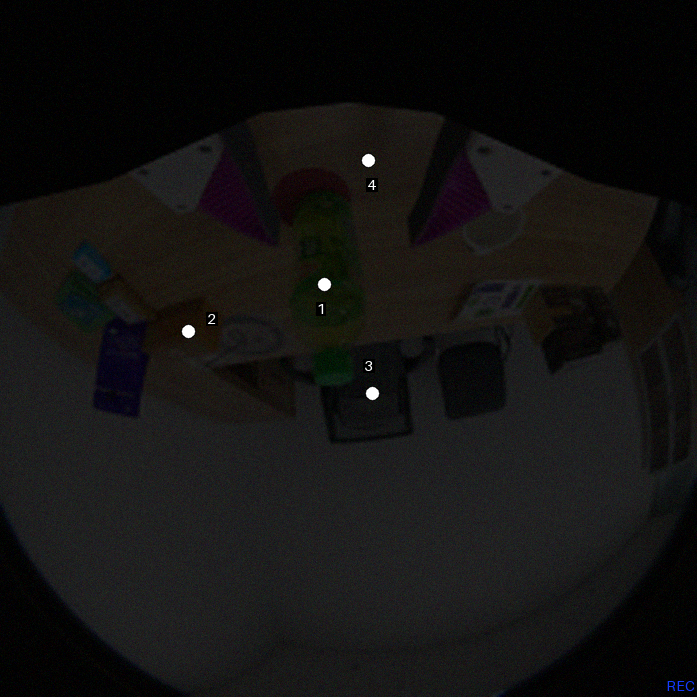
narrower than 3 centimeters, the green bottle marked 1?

Nope.

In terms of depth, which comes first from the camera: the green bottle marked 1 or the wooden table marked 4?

green bottle

